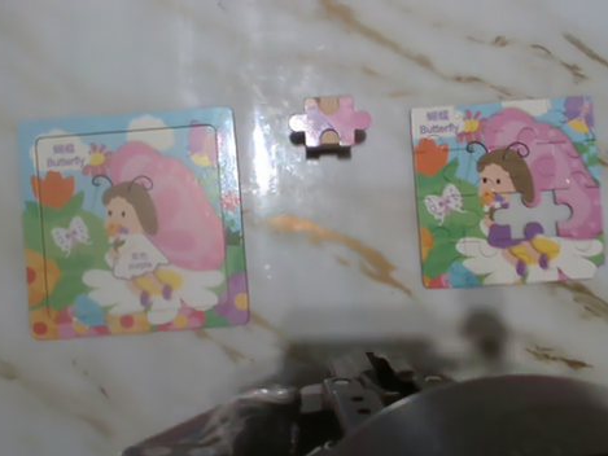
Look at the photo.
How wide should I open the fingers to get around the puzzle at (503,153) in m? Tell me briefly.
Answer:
The breadth of the puzzle at (503,153) is about 0.120 m.
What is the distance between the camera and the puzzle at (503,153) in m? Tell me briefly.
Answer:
The puzzle at (503,153) has a depth from the camera of 0.395 m.
